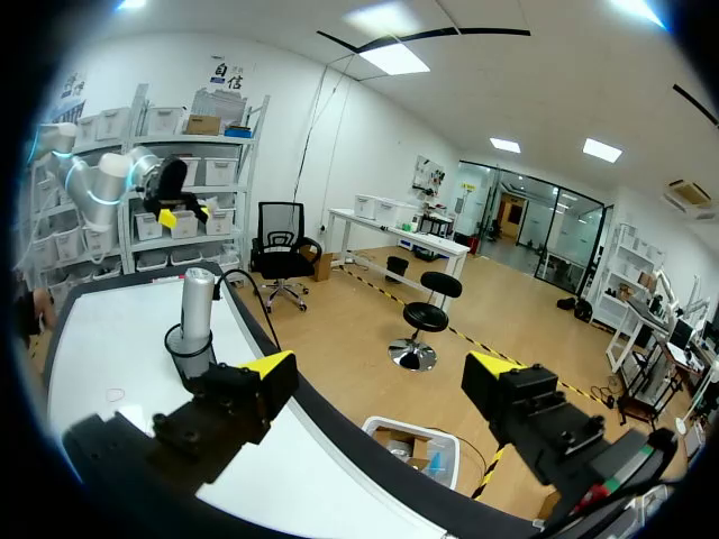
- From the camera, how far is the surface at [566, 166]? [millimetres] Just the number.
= 3402
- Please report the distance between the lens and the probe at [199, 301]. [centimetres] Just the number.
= 26.3
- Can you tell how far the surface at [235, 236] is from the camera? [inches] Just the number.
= 71.7
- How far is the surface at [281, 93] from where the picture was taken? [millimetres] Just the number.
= 1917
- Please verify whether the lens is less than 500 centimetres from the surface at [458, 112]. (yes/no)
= Yes
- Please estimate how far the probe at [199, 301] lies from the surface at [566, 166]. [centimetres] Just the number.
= 574.8
